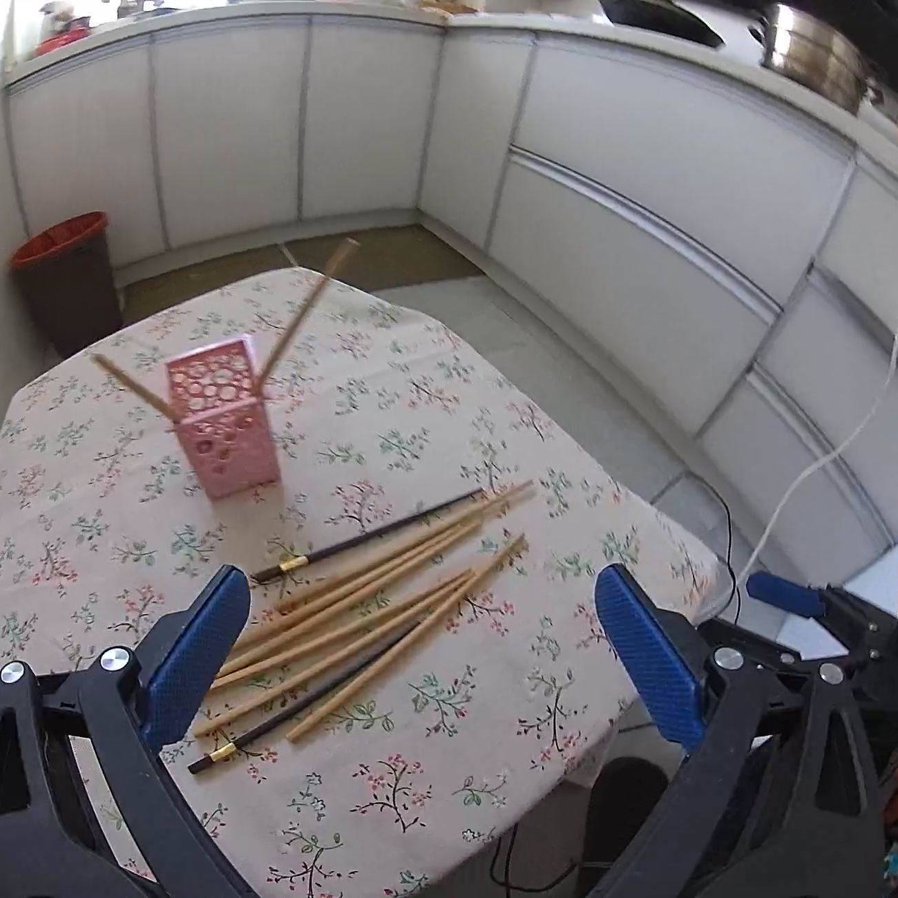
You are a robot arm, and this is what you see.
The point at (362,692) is 0.0 inches above the work surface.
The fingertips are 6.9 inches off the work surface.
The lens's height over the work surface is 11.8 inches.
